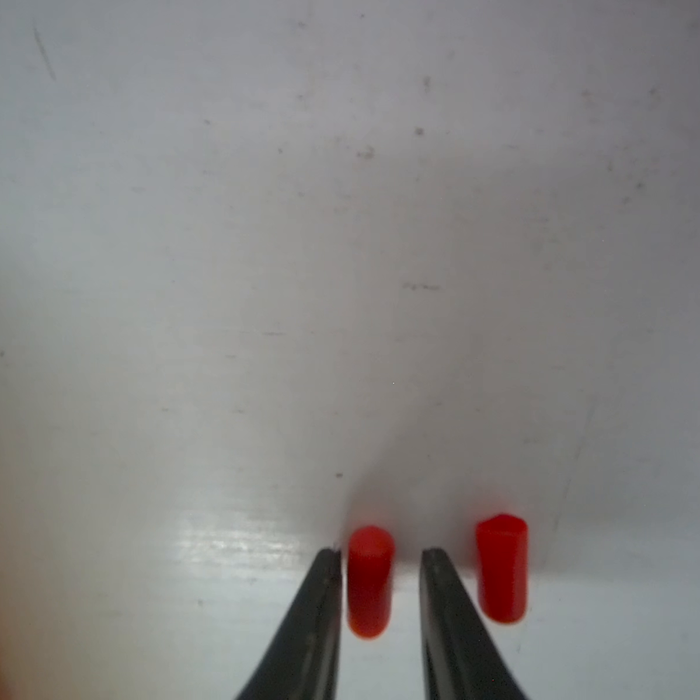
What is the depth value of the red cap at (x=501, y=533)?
Its depth is about 9.6 centimetres.
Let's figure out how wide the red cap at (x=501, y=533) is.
1.2 centimetres, roughly.
